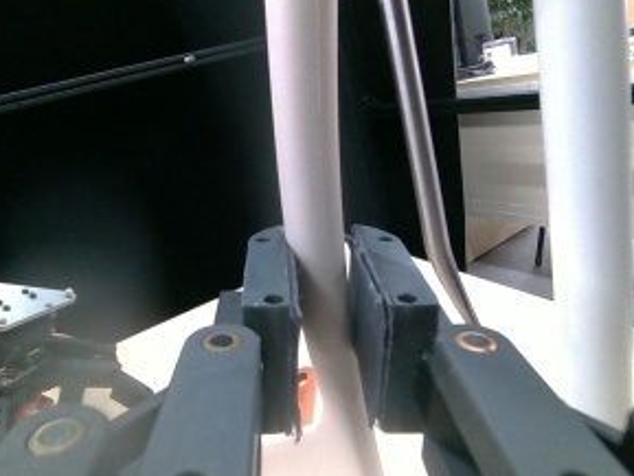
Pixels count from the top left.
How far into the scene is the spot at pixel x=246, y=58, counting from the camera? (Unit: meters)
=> Its depth is about 1.428 m.
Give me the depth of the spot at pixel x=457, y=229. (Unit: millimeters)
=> Roughly 1454 mm.
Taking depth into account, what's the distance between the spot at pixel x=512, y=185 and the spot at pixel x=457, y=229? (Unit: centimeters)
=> It's about 30.5 cm.
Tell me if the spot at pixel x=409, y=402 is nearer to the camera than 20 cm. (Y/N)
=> Y
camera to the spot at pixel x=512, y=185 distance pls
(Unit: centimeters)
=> Estimated at 160.8 cm.
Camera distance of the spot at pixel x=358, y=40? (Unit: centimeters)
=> About 145.4 cm from the camera.
